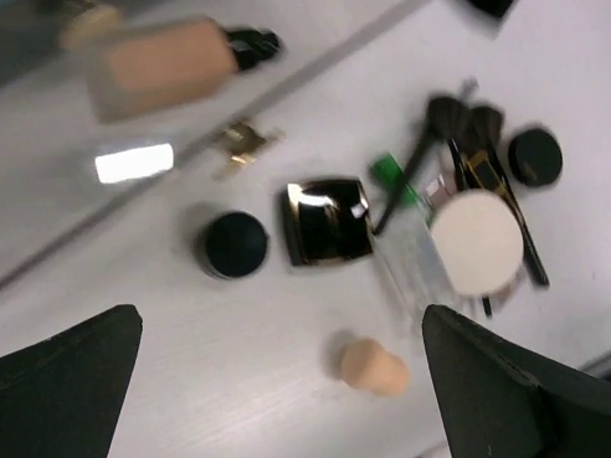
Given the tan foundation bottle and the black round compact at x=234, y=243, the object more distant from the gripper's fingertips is the black round compact.
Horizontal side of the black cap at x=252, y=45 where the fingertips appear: right
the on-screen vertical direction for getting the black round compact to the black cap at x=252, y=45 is up
